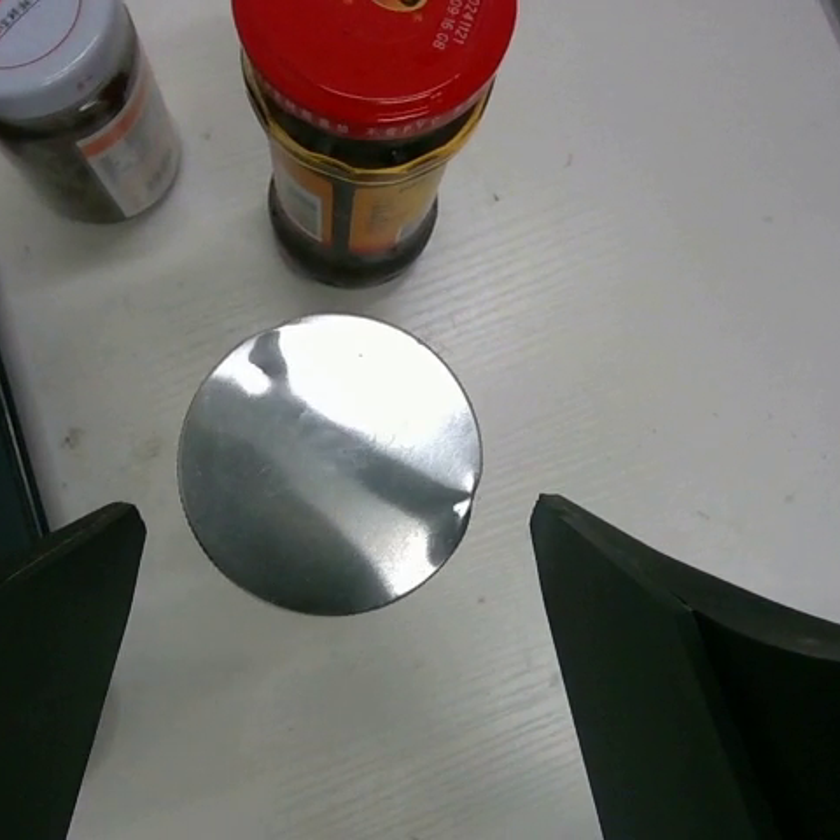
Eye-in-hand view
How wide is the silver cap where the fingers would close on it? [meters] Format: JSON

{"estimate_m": 0.057}

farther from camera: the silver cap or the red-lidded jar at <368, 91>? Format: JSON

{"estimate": "red-lidded jar"}

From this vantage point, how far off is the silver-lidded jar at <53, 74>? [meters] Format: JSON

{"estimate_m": 0.190}

